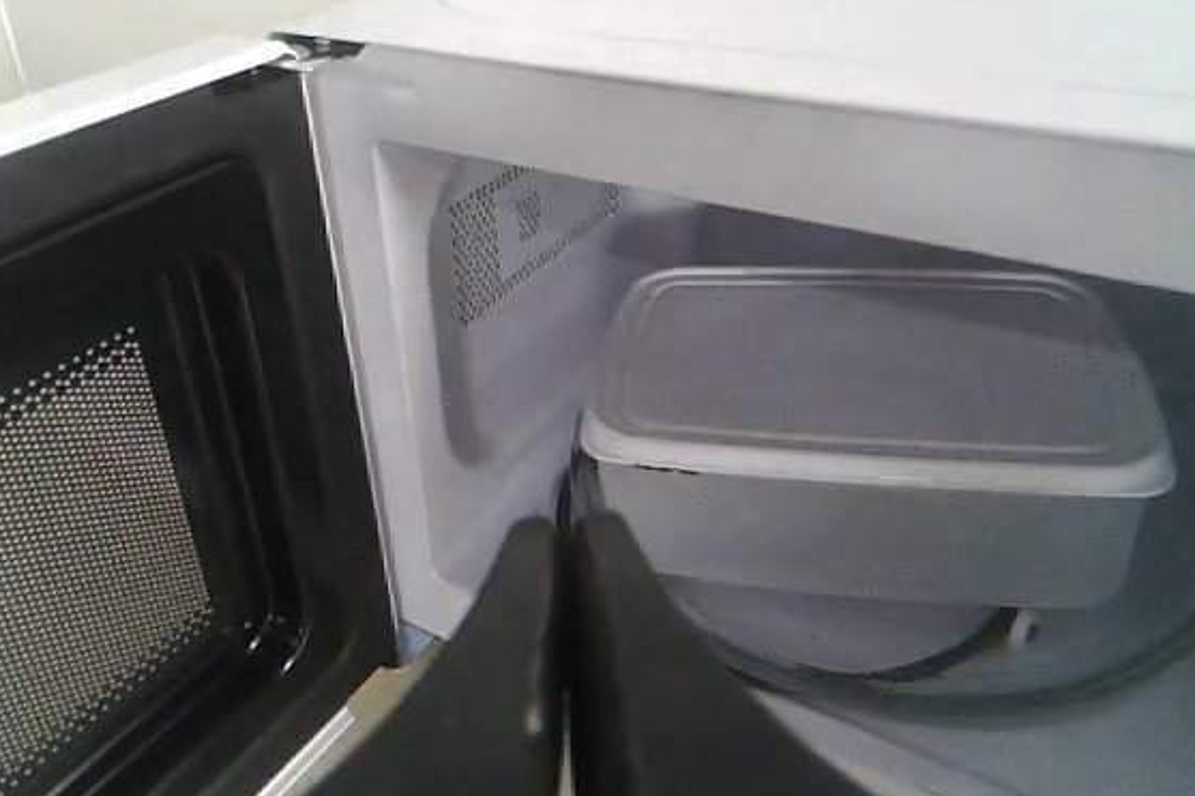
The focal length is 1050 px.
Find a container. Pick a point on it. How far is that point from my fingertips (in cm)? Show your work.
Where the fingertips would meet: pixel (562, 591), depth ≈ 12.0 cm
Container: pixel (940, 438), depth ≈ 34.5 cm
Forward = object depth - fingertip depth = 34.5 - 12.0 = 22.5 cm
Right of the fingertips ≈ 12.2 cm
Down from the fingertips ≈ 1.0 cm
Distance = √(forward² + right² + down²) = √(22.5² + 12.2² + 1.0²) = 25.6 cm
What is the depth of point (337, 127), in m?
0.304
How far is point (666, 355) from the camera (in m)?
0.403
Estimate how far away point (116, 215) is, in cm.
27.6
